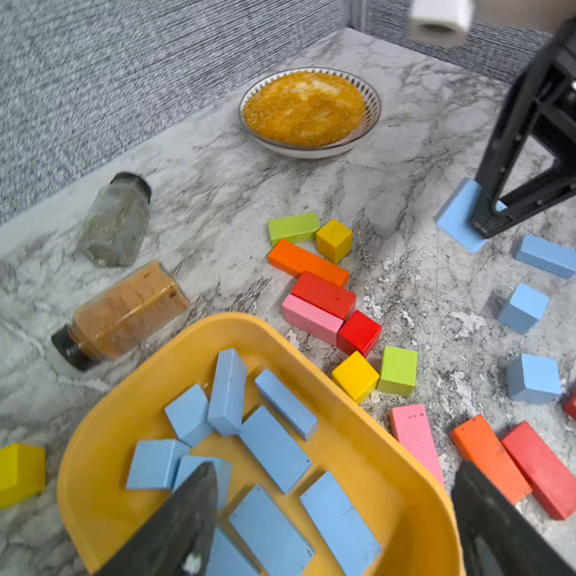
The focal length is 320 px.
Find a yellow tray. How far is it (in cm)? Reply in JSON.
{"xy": [395, 493], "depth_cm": 24.3}
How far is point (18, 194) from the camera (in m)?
0.423
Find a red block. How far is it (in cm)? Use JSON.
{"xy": [561, 495], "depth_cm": 23.6}
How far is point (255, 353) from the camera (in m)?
0.292
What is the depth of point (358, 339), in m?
0.283
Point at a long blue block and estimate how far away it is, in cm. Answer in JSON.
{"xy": [267, 531], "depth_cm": 22.3}
